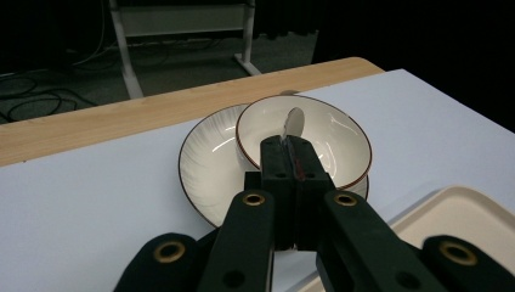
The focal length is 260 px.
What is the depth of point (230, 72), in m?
1.753
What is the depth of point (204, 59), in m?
1.838
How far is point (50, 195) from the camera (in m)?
0.233
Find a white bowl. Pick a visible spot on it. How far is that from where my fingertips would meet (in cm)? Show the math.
Where the fingertips would meet: at (280, 163), depth ≈ 11.4 cm
White bowl: at (333, 132), depth ≈ 25.2 cm
Forward = object depth − fingertip depth = 25.2 − 11.4 = 13.8 cm
Right of the fingertips ≈ 6.3 cm
Down from the fingertips ≈ -2.1 cm
Total distance = √(forward² + right² + down²) = √(13.8² + 6.3² + (-2.1)²) = 15.3 cm
